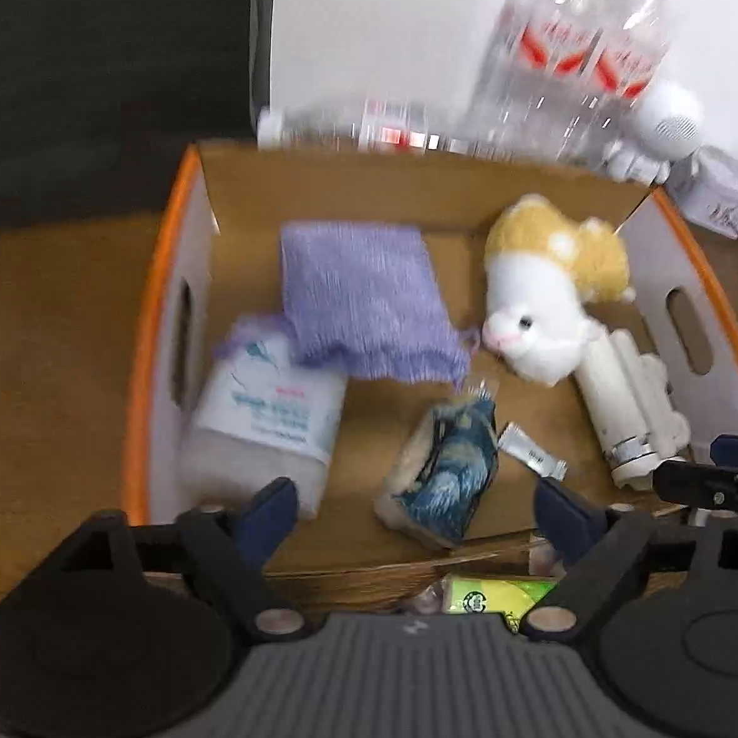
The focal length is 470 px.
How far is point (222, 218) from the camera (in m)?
0.268
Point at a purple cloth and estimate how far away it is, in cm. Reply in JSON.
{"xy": [364, 307], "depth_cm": 21.9}
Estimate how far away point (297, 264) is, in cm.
24.5
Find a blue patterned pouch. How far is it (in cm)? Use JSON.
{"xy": [446, 470], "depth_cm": 21.3}
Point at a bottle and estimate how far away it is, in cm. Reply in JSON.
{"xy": [383, 133], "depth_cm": 27.9}
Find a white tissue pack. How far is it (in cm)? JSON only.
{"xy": [271, 413], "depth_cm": 18.8}
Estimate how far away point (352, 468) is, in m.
0.227
